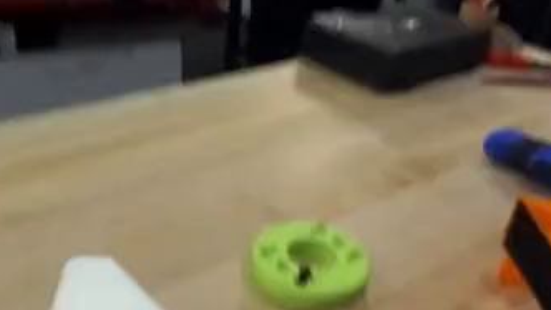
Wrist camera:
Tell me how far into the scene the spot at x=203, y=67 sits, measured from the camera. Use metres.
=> 2.850 metres
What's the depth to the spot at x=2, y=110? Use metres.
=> 1.498 metres
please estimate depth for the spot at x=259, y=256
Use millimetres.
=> 437 millimetres
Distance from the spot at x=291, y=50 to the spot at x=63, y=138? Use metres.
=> 2.217 metres
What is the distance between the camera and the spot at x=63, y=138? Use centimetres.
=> 59.8 centimetres
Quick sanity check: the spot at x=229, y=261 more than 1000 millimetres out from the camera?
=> no
